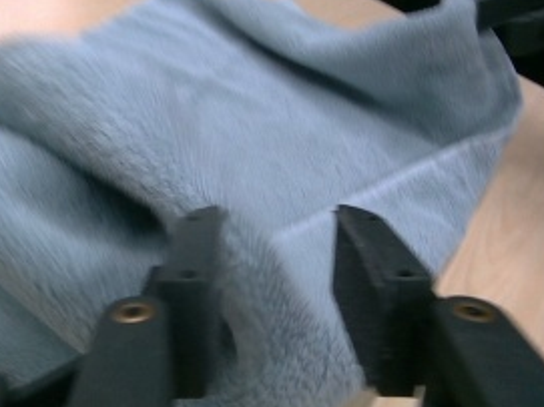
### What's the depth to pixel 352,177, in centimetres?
29.3 cm

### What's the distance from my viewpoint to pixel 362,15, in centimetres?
58.6 cm

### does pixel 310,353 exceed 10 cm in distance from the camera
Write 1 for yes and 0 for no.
1

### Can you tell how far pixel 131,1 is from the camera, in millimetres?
413 mm

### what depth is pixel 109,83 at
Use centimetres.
15.5 cm

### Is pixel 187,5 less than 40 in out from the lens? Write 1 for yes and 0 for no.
1

